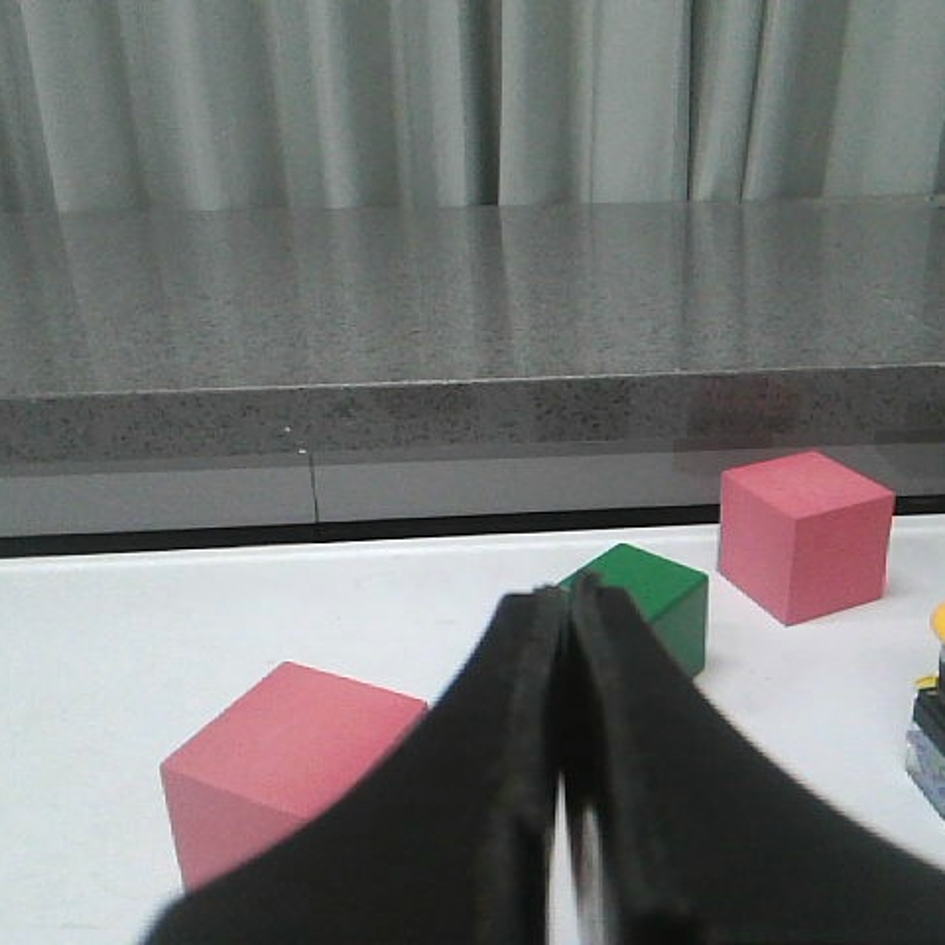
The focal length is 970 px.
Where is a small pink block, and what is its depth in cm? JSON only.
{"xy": [804, 532], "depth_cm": 45.4}
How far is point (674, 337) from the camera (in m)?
0.59
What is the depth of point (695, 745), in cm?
7.7
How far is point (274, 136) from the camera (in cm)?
107.0
